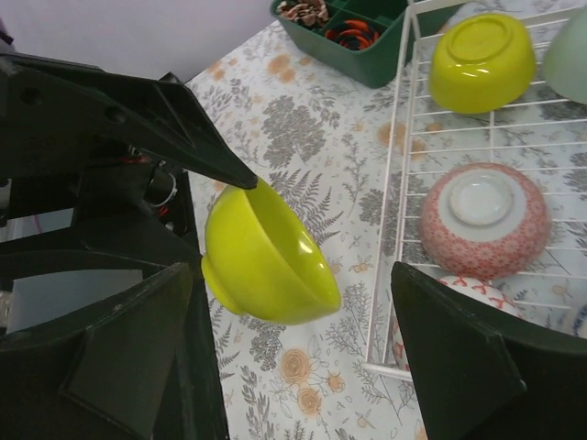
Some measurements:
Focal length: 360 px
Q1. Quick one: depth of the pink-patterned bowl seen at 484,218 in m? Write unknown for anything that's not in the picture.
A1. 0.302

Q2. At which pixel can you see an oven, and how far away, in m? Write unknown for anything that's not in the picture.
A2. unknown

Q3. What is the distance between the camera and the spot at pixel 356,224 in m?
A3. 0.464

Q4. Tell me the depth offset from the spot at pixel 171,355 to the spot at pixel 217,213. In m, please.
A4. 0.085

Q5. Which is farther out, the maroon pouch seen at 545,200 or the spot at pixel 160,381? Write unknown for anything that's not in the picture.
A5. unknown

